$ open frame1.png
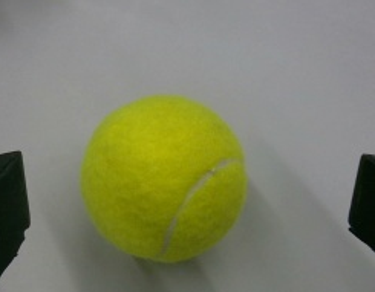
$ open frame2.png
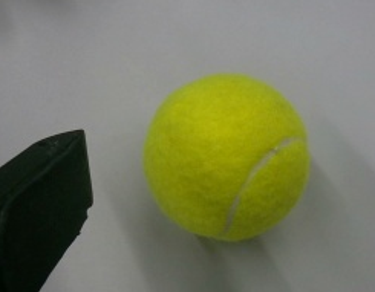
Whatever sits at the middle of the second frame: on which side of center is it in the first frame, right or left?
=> left
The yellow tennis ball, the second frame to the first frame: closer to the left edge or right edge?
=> left edge
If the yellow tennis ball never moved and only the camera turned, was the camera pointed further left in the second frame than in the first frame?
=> yes
